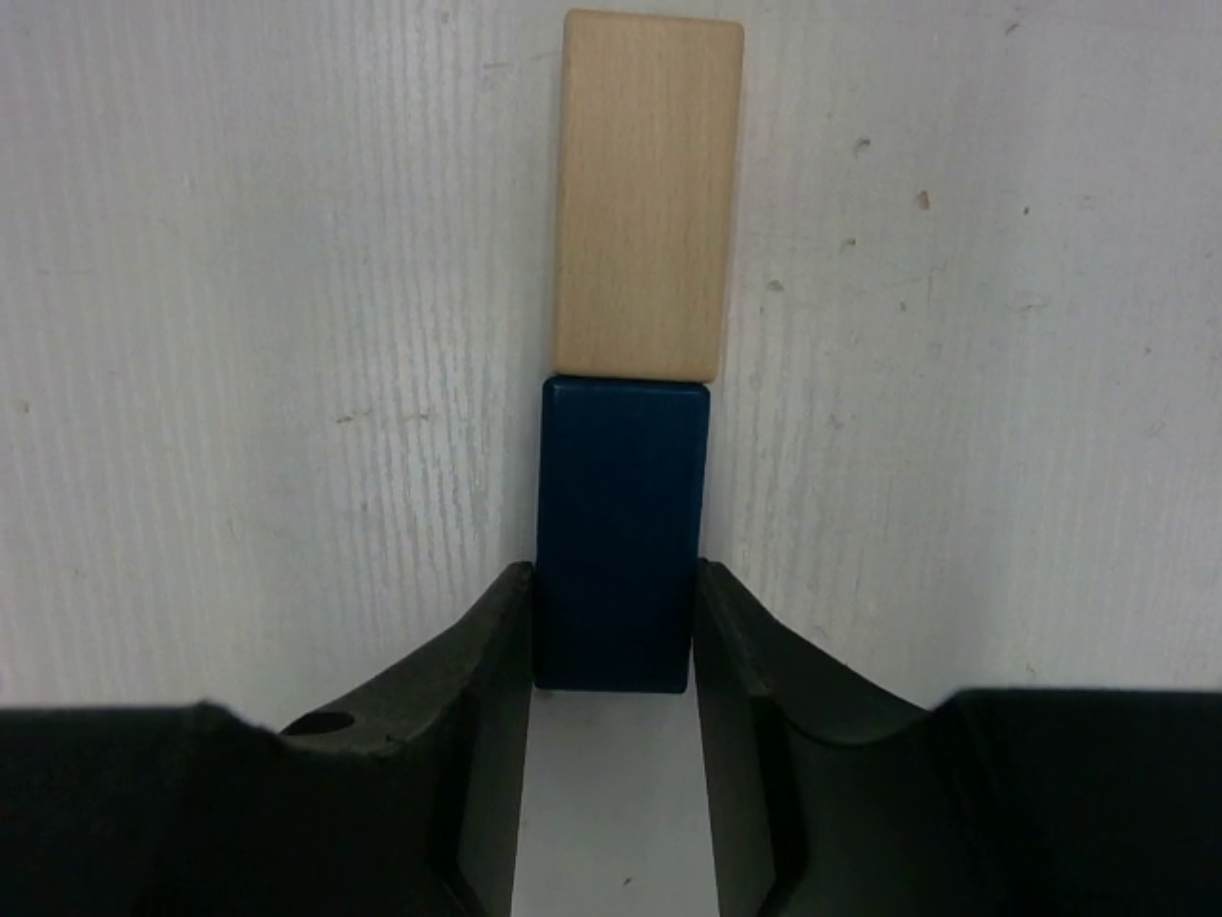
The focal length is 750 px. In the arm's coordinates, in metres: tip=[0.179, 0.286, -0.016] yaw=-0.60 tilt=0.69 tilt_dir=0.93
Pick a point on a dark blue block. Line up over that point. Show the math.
Dark blue block: at (615, 554)
Where the gripper would land: (619, 560)
Offset right in the picture: about -0.001 m
Offset up in the picture: about 0.004 m
Picture right, in the arm's axes = (cos(yaw), sin(yaw)) = (cos(-0.60), sin(-0.60)) = (0.825, -0.565)
Picture up, in the arm's axes = (-sin(yaw), cos(yaw)) = (0.565, 0.825)
Move = offset right * picture right + offset up * picture up = -0.001 * (0.825, -0.565) + 0.004 * (0.565, 0.825) = (0.001, 0.004) m
Target = tip + move = (0.179, 0.286) + (0.001, 0.004) = (0.180, 0.290) m
Distance to move = sqrt(0.001^2 + 0.004^2) = 0.004 m
Lined up before moving (within 0.02 m)? 0.004 < 0.02, so yes
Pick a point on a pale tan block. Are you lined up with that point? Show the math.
Pale tan block: at (646, 193)
Where the gripper would land: (619, 560)
Offset right in the picture: about 0.005 m
Offset up in the picture: about 0.067 m
Picture right, in the arm's axes = (cos(yaw), sin(yaw)) = (cos(-0.60), sin(-0.60)) = (0.825, -0.565)
Picture up, in the arm's axes = (-sin(yaw), cos(yaw)) = (0.565, 0.825)
Move = offset right * picture right + offset up * picture up = 0.005 * (0.825, -0.565) + 0.067 * (0.565, 0.825) = (0.042, 0.052) m
Target = tip + move = (0.179, 0.286) + (0.042, 0.052) = (0.221, 0.338) m
Distance to move = sqrt(0.042^2 + 0.052^2) = 0.067 m
Lined up (within 0.02 m)? 0.067 >= 0.02, so no
